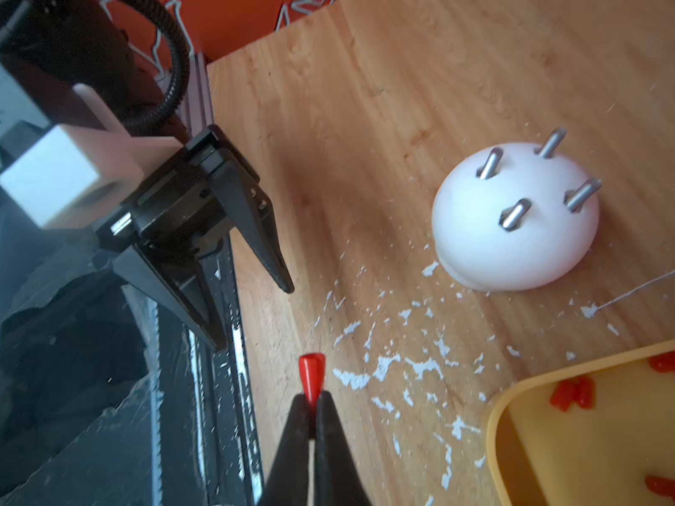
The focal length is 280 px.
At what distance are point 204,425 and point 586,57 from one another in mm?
615

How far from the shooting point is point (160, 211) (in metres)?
0.16

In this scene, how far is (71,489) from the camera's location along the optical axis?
0.32 metres

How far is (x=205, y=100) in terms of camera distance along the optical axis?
485mm

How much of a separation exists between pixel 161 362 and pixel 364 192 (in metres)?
0.33

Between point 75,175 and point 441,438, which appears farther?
point 441,438

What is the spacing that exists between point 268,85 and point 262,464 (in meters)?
0.50

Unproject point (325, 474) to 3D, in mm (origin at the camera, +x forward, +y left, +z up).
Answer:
(64, 3, -46)

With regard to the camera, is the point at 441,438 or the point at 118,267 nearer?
the point at 118,267

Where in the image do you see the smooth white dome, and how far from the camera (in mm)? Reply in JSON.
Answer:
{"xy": [487, 245], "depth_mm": 225}

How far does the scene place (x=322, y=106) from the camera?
0.43m

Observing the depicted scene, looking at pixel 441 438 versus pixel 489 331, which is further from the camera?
pixel 489 331

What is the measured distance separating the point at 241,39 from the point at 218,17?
0.05 meters

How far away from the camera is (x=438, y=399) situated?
0.28 m

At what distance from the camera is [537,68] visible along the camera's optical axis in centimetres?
38.0

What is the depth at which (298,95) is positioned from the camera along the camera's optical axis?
0.45 meters

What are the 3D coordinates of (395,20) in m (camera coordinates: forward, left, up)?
(0.455, -0.090, 0.348)

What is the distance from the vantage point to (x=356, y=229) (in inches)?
14.00
